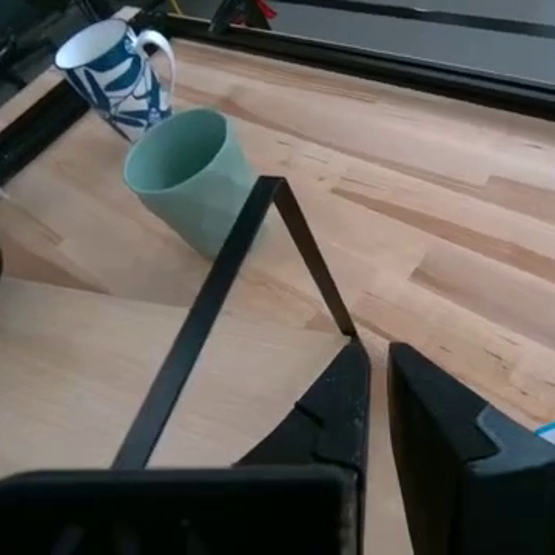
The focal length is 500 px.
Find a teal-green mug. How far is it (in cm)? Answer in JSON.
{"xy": [184, 156], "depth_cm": 41.3}
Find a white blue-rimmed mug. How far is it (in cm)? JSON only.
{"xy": [100, 59], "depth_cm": 47.9}
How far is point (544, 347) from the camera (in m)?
0.309
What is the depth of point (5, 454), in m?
0.324
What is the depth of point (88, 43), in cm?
50.2
